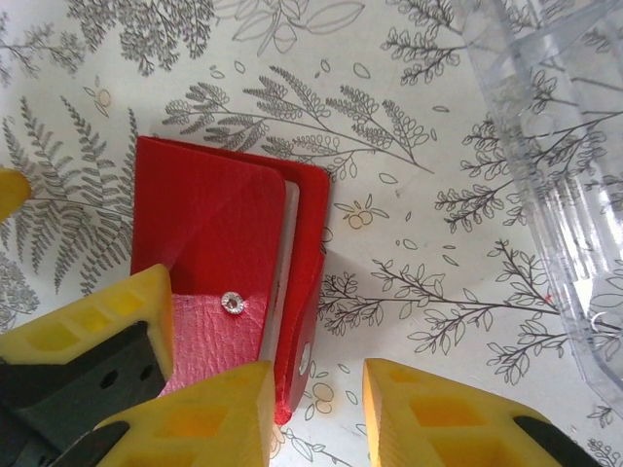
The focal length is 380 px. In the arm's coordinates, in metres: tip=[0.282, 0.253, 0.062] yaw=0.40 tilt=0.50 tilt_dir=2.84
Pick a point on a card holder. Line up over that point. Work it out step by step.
Card holder: pixel (229, 218)
Going straight down, the gripper lands at: (370, 314)
Error right in the image ≈ -0.048 m
Error up in the image ≈ 0.035 m
Image right, in the arm's axes = (cos(yaw), sin(yaw)) = (cos(0.40), sin(0.40)) = (0.921, 0.389)
Image up, in the arm's axes = (-sin(yaw), cos(yaw)) = (-0.389, 0.921)
Move = error right × image right + error up × image up = -0.048 × (0.921, 0.389) + 0.035 × (-0.389, 0.921) = (-0.058, 0.014) m
Goal = tip + move = (0.282, 0.253) + (-0.058, 0.014) = (0.224, 0.267) m
Length of the move = √((-0.058)² + 0.014²) = 0.060 m
Lined up before moving (within 0.02 m)? 0.060 ≥ 0.02, so no
